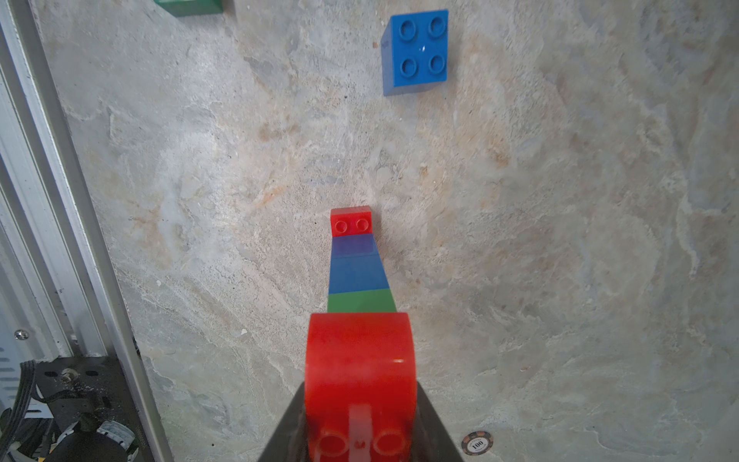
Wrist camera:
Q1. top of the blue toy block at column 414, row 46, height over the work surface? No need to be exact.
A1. It reaches 5 cm.

